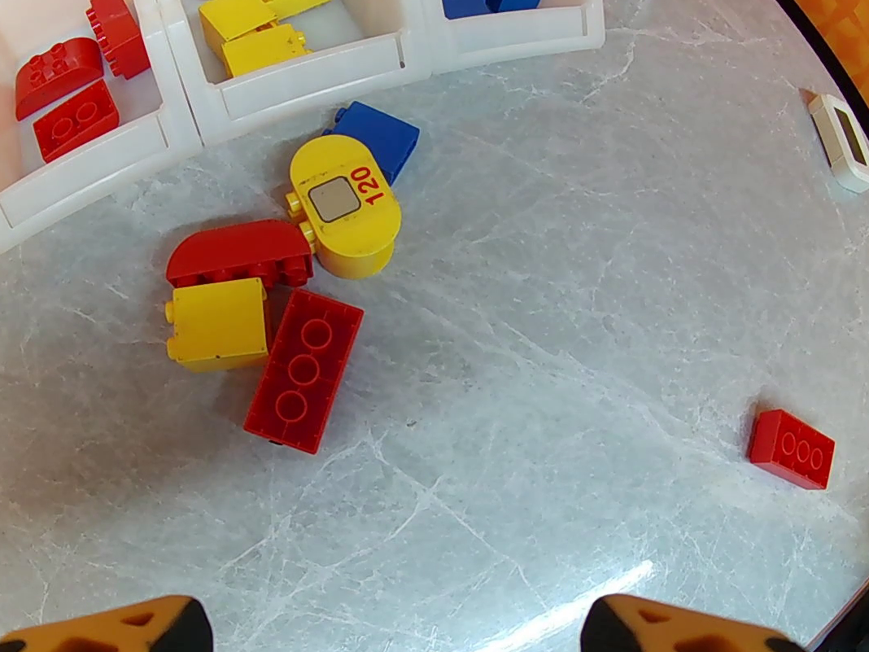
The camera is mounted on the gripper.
(1) Check whether the yellow square brick at [217, 321] sits less than 300 mm away from the jaw tips.
Solution: yes
(2) Give the straight-line distance between the dark blue lego at [390, 139] and the tool tip. Measure in mm. A rough figure will do. Digits only.
Solution: 222
